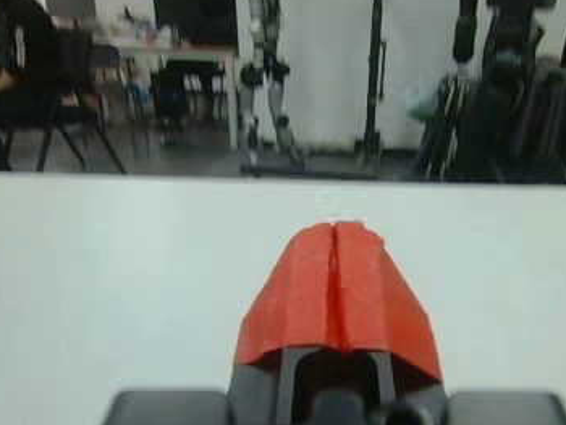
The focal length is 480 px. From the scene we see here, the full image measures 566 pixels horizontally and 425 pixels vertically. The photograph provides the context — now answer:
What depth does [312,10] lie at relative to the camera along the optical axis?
3.115 m

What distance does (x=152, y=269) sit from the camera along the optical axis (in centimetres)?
42.7

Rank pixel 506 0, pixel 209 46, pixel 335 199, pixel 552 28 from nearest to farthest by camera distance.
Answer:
pixel 335 199 → pixel 506 0 → pixel 552 28 → pixel 209 46

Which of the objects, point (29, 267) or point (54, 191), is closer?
point (29, 267)

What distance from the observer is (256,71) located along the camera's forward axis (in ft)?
9.501

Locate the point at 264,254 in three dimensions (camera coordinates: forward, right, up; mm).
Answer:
(455, -17, -40)

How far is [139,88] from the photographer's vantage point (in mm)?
3871

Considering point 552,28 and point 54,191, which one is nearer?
point 54,191

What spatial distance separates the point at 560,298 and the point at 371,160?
258.9cm

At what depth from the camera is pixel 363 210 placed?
576 millimetres

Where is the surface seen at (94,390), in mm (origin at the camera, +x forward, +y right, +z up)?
(274, -107, -101)

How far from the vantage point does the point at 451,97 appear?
2510 mm

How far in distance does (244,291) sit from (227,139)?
3.504 m

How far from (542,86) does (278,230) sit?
2148 millimetres

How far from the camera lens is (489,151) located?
2170mm

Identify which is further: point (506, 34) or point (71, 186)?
point (506, 34)

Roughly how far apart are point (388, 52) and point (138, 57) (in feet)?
5.945

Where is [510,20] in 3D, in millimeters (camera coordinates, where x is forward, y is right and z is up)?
(1904, 880, 741)

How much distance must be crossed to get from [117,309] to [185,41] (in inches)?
140.32

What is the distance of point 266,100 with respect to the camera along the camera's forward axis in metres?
2.989

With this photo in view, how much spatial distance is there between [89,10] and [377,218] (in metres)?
3.949

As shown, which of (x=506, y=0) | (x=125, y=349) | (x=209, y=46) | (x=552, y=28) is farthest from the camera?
(x=209, y=46)

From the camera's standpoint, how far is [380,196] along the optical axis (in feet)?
2.092
